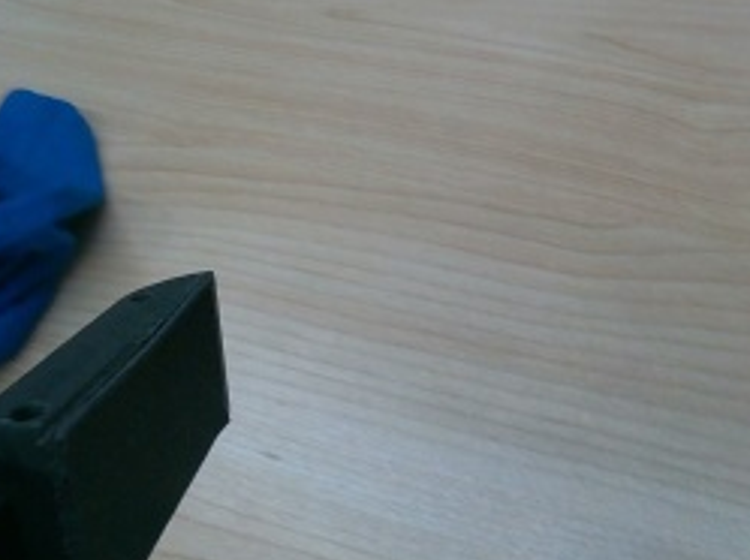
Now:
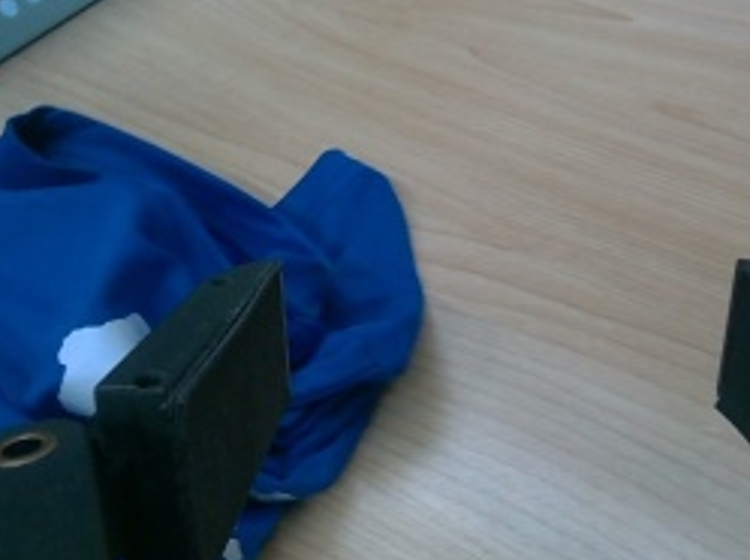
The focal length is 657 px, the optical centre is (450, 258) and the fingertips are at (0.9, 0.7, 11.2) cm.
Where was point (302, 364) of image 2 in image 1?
out of view
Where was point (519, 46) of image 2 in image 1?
out of view
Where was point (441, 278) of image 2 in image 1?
[126, 180]
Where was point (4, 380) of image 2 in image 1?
out of view
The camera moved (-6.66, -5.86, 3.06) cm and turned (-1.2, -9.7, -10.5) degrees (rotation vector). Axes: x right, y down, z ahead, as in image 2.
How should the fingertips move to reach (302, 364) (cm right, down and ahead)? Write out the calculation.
In image 1: out of view, so can't triangulate
Depth ≈ 18.0 cm
Right of the camera = (x − centre x) × depth ÷ focal length = (302 − 450) × 18.0 ÷ 657 = -4.1 cm
Down from the camera = (y − centre y) × depth ÷ focal length = (364 − 258) × 18.0 ÷ 657 = 2.9 cm
From the fingertips = (right, down, depth) − fingertips = (-4.1, 2.9, 18.0) − (0.9, 0.7, 11.2) = (-5.0, 2.2, 6.8) cm
Would the fingertips close on that exact spot? no
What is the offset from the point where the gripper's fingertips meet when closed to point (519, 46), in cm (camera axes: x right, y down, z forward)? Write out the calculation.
In image 1: out of view, so can't triangulate
Depth ≈ 30.0 cm
Right of the camera = (x − centre x) × depth ÷ focal length = (519 − 450) × 30.0 ÷ 657 = 3.2 cm
Down from the camera = (y − centre y) × depth ÷ focal length = (46 − 258) × 30.0 ÷ 657 = -9.7 cm
From the fingertips = (right, down, depth) − fingertips = (3.2, -9.7, 30.0) − (0.9, 0.7, 11.2) = (2.3, -10.4, 18.8) cm
Would the fingertips close on that exact spot? no
